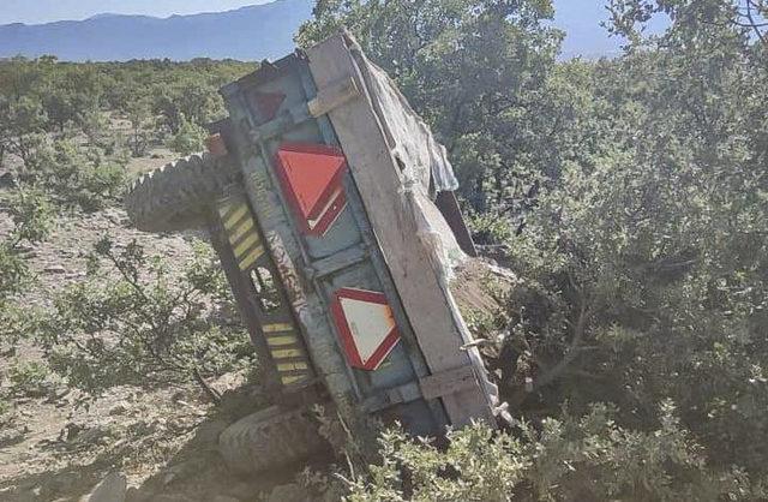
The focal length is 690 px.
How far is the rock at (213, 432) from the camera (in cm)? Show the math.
Opposite edges: (217, 419), (201, 444)
Physical size: about 25.4 cm
Size in the image = sqrt((217 - 201)^2 + (444 - 419)^2) = 30 px
Depth = focal length * physical size / size in the image = 690 * 25.4 / 30 = 584.2 cm
